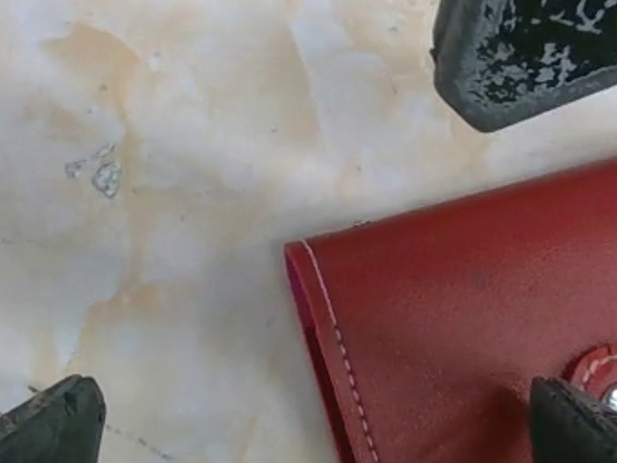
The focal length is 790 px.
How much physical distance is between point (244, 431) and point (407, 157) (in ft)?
0.230

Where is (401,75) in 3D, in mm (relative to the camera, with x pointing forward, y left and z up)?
(182, -21, 35)

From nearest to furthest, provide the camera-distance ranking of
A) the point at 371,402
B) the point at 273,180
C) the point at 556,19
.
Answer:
the point at 556,19
the point at 371,402
the point at 273,180

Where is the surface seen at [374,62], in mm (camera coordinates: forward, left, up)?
(182, -15, 38)

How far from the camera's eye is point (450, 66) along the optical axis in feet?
0.314

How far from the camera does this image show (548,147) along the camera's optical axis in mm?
182

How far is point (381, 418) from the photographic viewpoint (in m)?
0.146

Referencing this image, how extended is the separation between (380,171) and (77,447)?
0.087 meters

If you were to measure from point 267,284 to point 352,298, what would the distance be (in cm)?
2.4

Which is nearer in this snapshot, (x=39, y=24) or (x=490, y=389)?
(x=490, y=389)

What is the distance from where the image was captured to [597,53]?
0.302 feet

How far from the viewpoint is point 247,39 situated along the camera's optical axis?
179 millimetres

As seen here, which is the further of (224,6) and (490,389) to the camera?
(224,6)

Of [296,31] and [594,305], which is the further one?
[296,31]

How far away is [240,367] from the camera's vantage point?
0.164m

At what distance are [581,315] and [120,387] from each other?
95mm

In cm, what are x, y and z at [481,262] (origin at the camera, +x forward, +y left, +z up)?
(15.7, -3.5, -0.6)

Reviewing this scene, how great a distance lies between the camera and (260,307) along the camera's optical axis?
0.547 feet

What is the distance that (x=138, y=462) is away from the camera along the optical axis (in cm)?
15.7

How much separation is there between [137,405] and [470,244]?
0.076 m

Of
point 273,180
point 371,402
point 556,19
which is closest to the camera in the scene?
point 556,19

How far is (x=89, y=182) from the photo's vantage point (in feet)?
0.552

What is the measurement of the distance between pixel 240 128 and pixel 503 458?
0.089m
